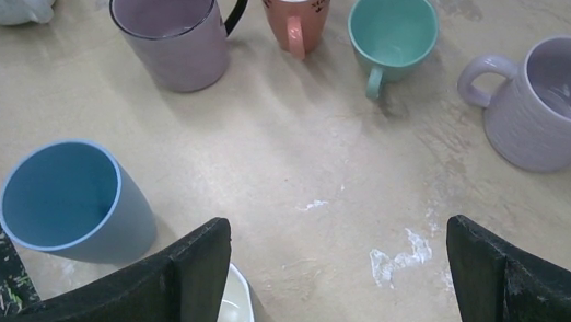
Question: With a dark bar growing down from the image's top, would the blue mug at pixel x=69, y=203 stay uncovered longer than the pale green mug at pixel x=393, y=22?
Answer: yes

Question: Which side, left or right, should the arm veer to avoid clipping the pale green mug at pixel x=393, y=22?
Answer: left

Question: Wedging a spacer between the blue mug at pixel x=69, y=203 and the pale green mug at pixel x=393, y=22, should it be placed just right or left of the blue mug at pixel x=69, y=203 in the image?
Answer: right

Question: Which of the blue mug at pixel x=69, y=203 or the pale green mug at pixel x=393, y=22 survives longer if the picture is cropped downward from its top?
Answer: the blue mug

